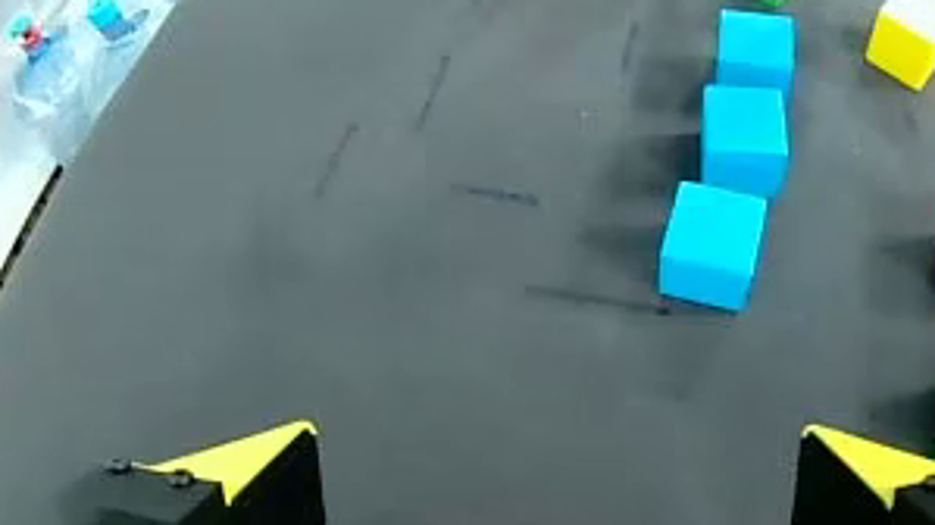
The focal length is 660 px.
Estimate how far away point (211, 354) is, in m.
0.235
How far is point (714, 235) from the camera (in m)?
0.205
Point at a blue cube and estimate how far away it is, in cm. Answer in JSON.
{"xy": [708, 257], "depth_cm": 20.2}
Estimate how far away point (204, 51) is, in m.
0.340
